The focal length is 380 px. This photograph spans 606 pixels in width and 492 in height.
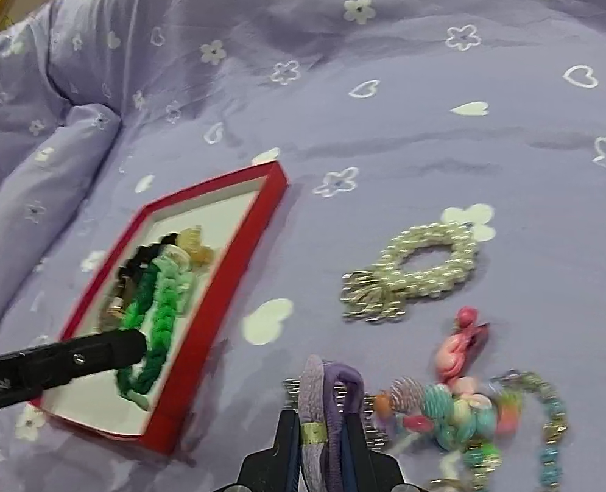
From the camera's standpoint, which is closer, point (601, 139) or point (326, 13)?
point (601, 139)

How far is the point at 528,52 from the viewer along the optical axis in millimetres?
326

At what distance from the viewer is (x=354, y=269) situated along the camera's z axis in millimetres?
245

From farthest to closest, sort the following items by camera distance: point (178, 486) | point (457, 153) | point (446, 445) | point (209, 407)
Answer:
point (457, 153) → point (209, 407) → point (178, 486) → point (446, 445)

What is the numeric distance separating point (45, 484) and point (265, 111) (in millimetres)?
492

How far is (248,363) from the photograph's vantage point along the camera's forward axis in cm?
22.1

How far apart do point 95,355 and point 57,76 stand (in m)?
0.936

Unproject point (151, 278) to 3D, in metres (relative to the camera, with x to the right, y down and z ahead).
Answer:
(-0.083, 0.015, 0.195)

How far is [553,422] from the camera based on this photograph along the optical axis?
0.395ft

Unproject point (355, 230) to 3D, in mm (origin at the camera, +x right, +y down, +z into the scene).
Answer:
(38, -12, 275)

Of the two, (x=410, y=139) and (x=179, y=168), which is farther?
(x=179, y=168)

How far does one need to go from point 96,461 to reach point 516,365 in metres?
0.271

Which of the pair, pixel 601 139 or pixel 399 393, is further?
pixel 601 139

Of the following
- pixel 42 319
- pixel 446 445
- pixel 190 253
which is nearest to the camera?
pixel 446 445

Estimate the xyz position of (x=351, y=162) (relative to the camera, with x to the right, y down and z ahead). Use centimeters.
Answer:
(4.5, -8.1, 35.2)

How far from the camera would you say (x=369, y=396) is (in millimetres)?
168

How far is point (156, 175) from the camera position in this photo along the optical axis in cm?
57.2

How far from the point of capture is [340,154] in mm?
372

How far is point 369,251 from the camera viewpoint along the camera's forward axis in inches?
9.87

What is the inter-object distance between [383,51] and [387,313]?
377 mm

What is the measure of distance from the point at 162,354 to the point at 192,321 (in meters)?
0.070

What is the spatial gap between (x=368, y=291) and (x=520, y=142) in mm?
179

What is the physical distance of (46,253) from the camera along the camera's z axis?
0.631 meters
